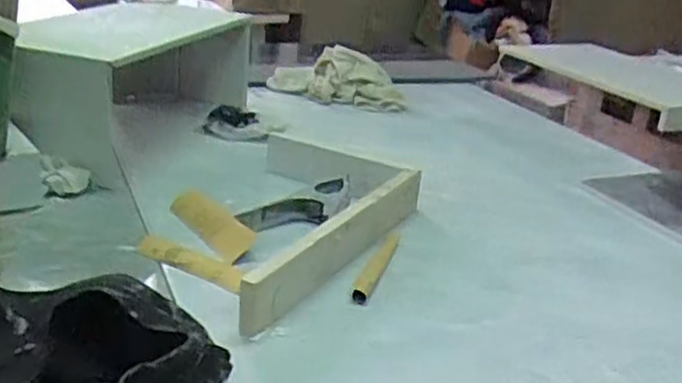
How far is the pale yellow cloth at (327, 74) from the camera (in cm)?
120.3
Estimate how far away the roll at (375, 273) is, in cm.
68.6
